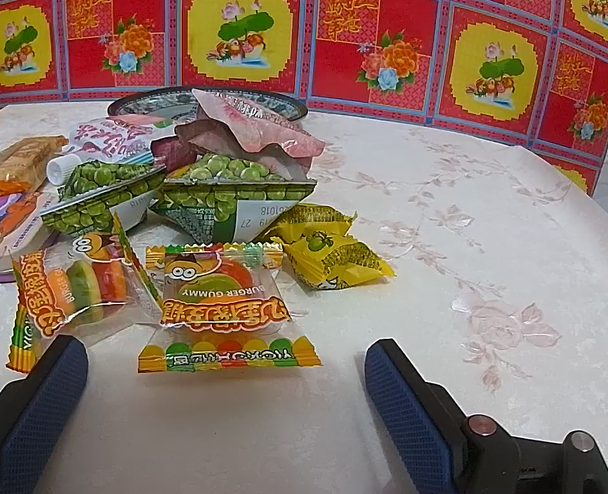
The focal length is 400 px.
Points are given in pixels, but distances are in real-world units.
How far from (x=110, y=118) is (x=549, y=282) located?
0.274 metres

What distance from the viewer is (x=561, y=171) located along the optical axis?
17.57 inches

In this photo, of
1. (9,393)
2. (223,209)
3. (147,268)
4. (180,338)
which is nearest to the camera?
(9,393)

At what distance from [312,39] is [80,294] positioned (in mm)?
365

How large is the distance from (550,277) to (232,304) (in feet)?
0.555

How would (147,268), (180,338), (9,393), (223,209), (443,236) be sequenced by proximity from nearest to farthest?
(9,393)
(180,338)
(147,268)
(223,209)
(443,236)

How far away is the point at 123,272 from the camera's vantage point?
0.119 metres

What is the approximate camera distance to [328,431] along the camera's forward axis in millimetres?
104

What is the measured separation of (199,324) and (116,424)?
0.124 ft

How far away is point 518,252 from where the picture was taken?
0.659 feet

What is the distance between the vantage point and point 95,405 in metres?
0.096

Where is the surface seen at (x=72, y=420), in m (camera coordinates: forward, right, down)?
(0.090, -0.063, 0.050)

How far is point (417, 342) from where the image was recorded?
139 millimetres

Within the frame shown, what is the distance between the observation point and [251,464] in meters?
0.092

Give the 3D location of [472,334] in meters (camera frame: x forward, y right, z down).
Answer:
(0.145, 0.068, 0.034)

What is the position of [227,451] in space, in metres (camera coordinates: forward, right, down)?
(0.094, -0.018, 0.054)

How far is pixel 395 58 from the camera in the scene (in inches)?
15.22

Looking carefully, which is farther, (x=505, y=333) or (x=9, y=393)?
(x=505, y=333)

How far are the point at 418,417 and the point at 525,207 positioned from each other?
0.220 meters

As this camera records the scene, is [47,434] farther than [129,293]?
No

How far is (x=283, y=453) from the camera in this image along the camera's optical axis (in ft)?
0.315

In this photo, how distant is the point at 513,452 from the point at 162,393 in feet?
0.309

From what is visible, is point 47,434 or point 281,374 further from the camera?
point 281,374
